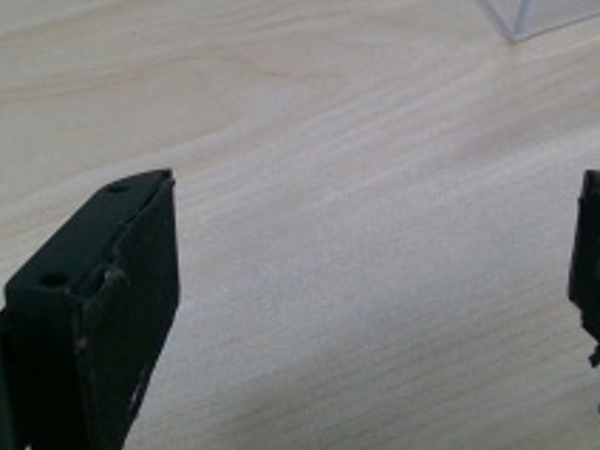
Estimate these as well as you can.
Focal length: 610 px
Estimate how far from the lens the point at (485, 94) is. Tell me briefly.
The camera is 6.2 inches from the point at (485, 94).
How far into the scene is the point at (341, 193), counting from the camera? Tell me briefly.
It's roughly 5.8 inches from the lens.
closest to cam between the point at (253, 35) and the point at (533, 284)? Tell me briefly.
The point at (533, 284), by the look of it.
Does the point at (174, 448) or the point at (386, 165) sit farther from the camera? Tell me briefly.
The point at (386, 165), it's more distant.
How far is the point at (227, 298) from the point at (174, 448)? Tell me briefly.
1.3 inches
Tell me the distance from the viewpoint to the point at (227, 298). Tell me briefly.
The camera is 5.4 inches from the point at (227, 298).
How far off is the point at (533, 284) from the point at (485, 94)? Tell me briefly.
It comes to 2.1 inches.
